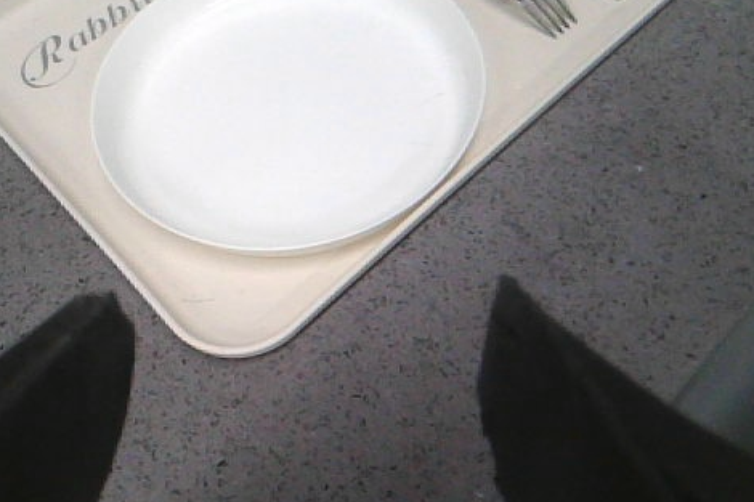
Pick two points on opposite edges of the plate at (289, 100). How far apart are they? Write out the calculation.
Actual size ≈ 18.1 cm
Edges: (93, 101), (482, 101)
Size in the image = 482 - 93 = 389 px
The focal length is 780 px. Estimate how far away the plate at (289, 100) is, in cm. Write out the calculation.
Depth = focal length · actual size / size in the image = 780 · 18.1 / 389 = 36.3 cm
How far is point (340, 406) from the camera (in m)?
0.30
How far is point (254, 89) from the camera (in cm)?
38.6
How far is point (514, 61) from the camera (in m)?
0.38
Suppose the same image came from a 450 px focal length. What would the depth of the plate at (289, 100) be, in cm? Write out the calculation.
Depth = focal length · actual size / size in the image = 450 · 18.1 / 389 = 20.9 cm
